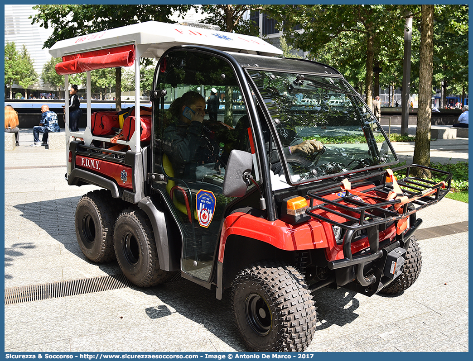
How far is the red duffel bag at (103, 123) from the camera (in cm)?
516.0
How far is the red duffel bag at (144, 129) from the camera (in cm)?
441.0
